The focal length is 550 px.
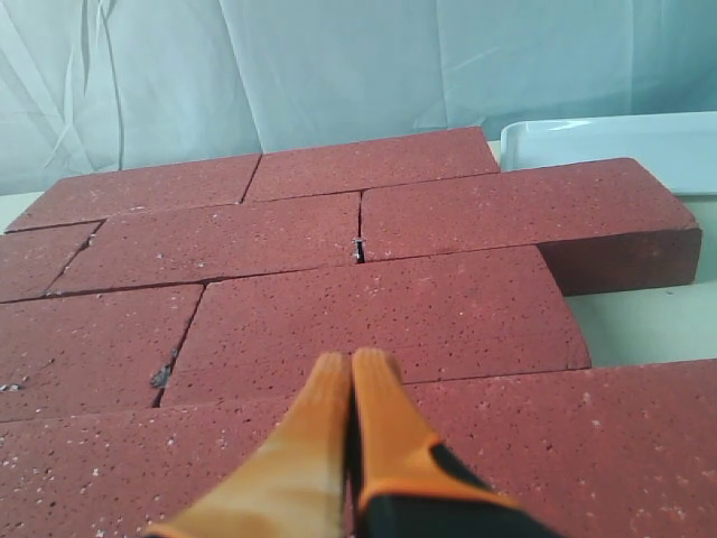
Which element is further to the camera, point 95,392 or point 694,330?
point 694,330

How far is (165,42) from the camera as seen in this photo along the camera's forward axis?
26.64 inches

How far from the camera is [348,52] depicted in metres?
0.666

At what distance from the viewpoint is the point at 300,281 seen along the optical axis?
1.284 feet

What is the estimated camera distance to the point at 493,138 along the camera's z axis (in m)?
0.711

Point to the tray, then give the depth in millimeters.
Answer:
[611, 139], 637 millimeters

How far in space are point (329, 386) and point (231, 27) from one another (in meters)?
0.647

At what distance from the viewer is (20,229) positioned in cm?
53.2

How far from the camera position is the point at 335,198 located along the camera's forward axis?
495 mm

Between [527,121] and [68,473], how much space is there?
612 mm

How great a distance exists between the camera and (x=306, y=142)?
730 millimetres

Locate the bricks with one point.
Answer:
(370, 308)

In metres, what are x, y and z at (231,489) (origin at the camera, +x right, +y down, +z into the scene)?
(-0.015, 0.029, 0.068)

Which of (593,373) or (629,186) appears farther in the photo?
(629,186)

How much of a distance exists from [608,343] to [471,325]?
0.110m

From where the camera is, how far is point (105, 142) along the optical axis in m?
0.754

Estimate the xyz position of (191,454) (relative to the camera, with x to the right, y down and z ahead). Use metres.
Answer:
(-0.082, 0.103, 0.277)

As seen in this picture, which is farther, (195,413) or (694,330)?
(694,330)

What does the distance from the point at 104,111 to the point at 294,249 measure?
1.472 ft
